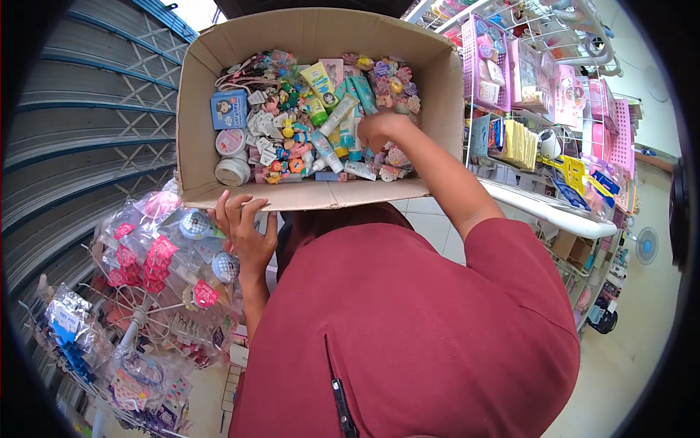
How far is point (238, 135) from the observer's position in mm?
485

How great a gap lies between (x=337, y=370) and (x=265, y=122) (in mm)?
507

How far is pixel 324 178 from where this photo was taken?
60.3 cm

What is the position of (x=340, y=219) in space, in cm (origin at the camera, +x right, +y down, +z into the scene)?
(-0.9, 1.1, 42.7)

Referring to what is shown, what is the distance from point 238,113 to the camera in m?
0.449

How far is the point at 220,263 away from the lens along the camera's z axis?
38.4 centimetres

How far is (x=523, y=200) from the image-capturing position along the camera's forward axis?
26.0 centimetres

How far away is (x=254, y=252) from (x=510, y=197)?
44.3cm

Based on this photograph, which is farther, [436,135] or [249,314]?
[436,135]

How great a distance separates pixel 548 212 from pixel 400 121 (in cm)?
29.5

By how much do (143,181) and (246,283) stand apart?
993 millimetres

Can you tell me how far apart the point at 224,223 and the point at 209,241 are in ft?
0.317

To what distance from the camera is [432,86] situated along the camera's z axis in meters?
0.474

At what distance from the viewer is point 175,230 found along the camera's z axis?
0.351 m

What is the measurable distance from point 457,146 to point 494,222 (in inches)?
8.33

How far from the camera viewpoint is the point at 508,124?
354 mm

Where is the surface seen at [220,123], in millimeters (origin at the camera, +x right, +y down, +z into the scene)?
(-303, -221, 456)

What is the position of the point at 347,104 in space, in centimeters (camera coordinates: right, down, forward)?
(0.7, -27.3, 51.5)

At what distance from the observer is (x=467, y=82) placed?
0.407m
